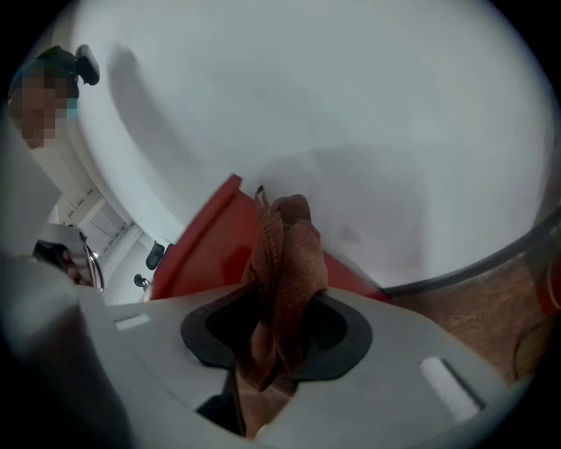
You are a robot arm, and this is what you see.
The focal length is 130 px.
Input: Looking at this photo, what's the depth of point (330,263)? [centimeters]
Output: 23.3 centimeters
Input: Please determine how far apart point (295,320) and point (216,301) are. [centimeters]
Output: 5.3 centimeters
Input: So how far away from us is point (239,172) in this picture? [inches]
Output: 6.9 inches
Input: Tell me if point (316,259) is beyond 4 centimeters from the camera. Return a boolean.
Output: True
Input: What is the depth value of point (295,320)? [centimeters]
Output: 7.7 centimeters
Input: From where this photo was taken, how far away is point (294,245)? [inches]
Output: 3.6 inches
